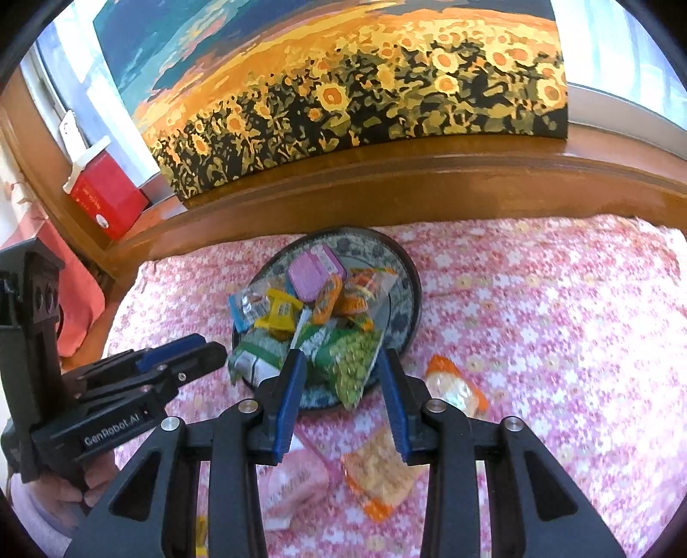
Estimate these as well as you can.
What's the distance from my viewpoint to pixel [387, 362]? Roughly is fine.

11 centimetres.

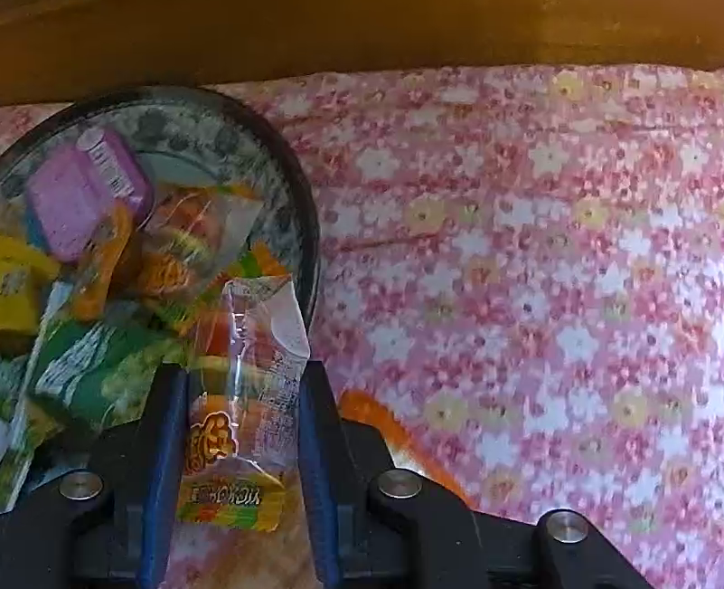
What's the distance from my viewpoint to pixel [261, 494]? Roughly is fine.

11 centimetres.

